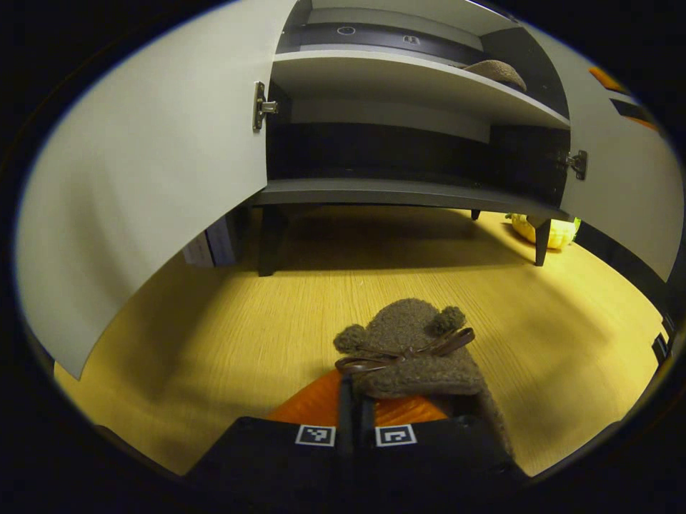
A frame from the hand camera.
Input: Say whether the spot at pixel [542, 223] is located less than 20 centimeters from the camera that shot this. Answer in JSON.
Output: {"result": false}
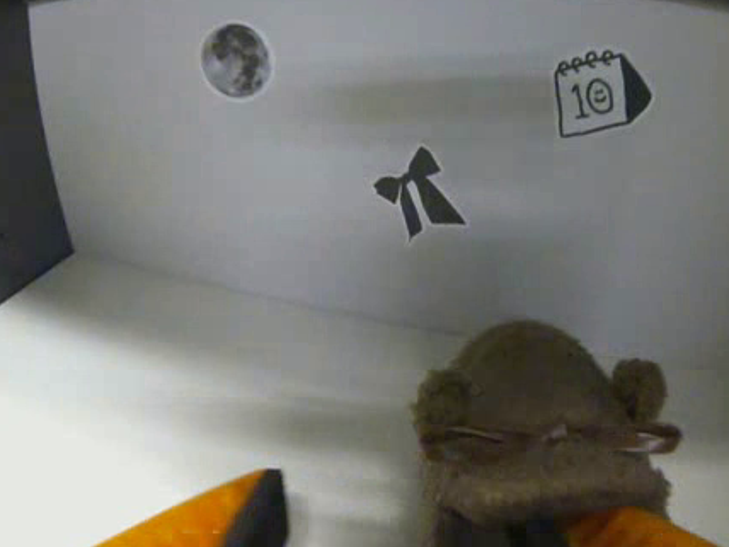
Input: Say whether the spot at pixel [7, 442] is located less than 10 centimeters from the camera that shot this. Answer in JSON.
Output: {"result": false}
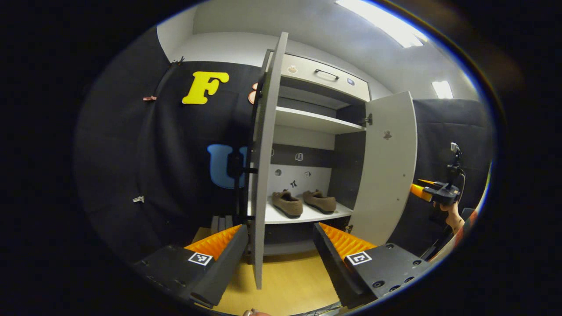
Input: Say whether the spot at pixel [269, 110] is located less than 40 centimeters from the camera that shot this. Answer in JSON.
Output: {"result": true}
